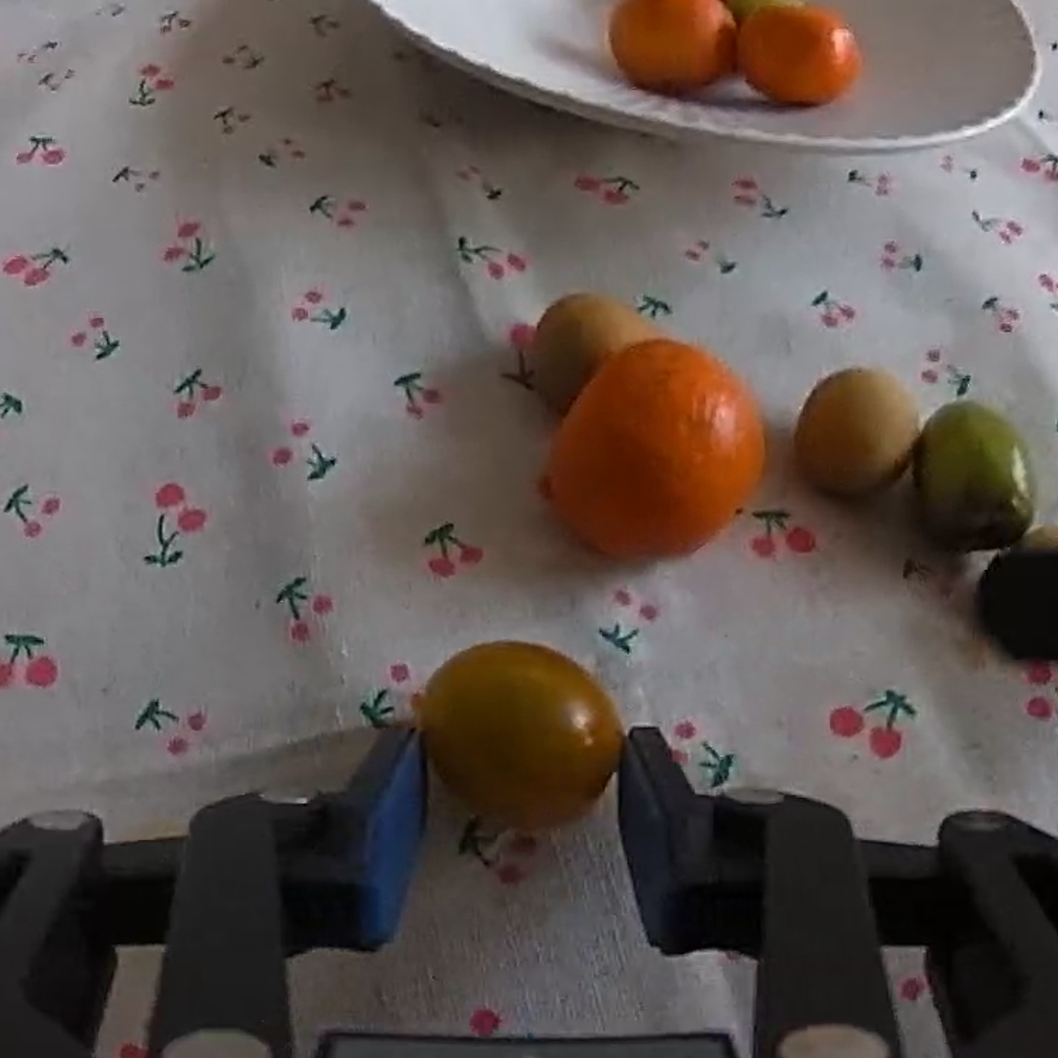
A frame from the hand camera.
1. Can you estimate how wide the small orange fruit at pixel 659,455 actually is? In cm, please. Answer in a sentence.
The span of the small orange fruit at pixel 659,455 from edge to edge is 3.6 centimeters.
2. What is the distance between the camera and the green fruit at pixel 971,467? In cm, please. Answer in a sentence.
The distance between the lens and the green fruit at pixel 971,467 is 20.1 centimeters.
